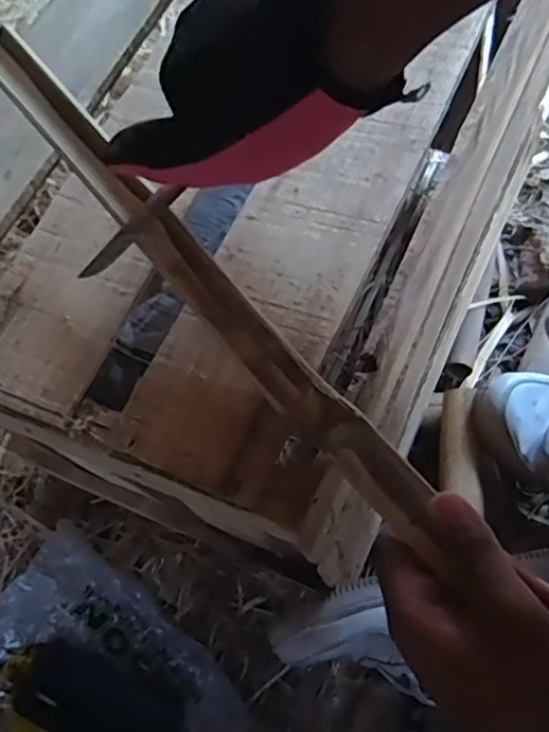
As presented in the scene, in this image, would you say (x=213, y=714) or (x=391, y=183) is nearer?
(x=391, y=183)

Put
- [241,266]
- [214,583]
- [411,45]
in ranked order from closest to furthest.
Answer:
1. [411,45]
2. [241,266]
3. [214,583]

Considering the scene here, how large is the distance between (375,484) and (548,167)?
762 mm

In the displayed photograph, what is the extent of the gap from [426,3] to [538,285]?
57.0 cm

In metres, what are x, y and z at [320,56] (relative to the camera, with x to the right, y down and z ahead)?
(0.022, -0.136, 0.296)

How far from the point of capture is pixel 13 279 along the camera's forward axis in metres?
0.406

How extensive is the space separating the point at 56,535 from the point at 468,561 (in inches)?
19.64

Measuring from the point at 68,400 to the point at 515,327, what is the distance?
611 millimetres

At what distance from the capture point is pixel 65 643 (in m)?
0.634

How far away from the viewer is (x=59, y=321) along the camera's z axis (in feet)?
1.265

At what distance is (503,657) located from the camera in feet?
0.816

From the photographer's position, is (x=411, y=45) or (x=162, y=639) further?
(x=162, y=639)

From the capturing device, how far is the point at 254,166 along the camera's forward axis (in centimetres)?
32.7

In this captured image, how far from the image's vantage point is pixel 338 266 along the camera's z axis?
366 millimetres

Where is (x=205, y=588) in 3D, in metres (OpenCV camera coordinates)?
(-0.074, 0.243, 0.656)

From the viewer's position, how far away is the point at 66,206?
16.78 inches

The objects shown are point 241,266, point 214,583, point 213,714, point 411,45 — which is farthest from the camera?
point 214,583

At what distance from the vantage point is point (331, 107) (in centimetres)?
30.1

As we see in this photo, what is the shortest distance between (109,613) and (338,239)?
464 mm

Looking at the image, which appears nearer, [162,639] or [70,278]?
[70,278]

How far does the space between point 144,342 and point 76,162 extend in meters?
0.288

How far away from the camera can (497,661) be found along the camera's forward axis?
0.810 ft

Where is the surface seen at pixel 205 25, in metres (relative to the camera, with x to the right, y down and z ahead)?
(-0.032, -0.159, 0.319)
